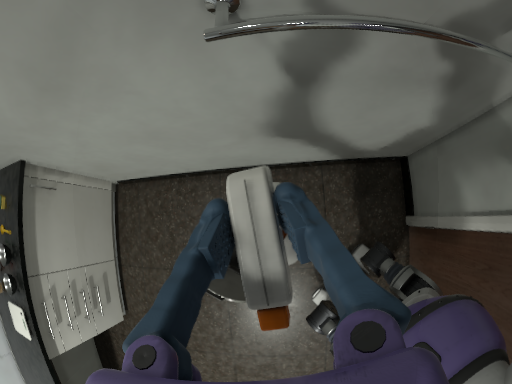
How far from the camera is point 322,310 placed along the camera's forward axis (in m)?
0.863

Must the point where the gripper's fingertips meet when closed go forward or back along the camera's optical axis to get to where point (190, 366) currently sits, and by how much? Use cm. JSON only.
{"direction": "back", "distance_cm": 7.3}

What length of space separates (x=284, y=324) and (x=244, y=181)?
0.079m

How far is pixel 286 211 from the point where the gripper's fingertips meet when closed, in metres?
0.031

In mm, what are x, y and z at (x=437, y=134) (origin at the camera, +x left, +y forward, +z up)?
(-769, 754, 244)

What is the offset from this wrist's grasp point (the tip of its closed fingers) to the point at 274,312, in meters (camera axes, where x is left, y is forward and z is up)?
(-0.010, -0.025, -0.051)

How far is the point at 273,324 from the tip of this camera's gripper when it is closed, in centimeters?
6.4

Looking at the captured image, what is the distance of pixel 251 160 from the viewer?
114.7 centimetres

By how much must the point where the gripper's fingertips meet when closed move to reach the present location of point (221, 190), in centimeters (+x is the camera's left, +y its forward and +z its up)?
(20.5, 123.6, 2.1)

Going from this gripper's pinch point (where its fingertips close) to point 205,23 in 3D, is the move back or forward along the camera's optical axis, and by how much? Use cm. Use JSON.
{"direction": "forward", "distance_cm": 13.5}

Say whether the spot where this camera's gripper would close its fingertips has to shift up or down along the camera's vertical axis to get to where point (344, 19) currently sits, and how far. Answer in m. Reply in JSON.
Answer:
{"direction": "up", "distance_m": 0.204}

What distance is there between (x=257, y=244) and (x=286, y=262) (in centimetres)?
2.1

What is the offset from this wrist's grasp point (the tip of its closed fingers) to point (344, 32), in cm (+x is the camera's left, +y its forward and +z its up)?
(-14.1, 15.7, 26.7)

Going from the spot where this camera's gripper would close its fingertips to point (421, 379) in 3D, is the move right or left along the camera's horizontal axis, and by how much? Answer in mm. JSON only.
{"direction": "right", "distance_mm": 29}

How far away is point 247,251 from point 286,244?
0.108m

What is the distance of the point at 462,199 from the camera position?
0.678 metres

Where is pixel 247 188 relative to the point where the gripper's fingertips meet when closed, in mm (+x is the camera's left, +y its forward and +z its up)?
(5, -14, 14)

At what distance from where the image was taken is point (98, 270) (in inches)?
45.82

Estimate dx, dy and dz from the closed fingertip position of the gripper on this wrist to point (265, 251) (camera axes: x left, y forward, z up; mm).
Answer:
(-5, -22, -18)

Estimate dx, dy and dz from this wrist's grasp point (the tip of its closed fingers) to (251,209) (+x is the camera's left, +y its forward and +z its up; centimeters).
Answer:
(0.2, -1.6, 0.3)
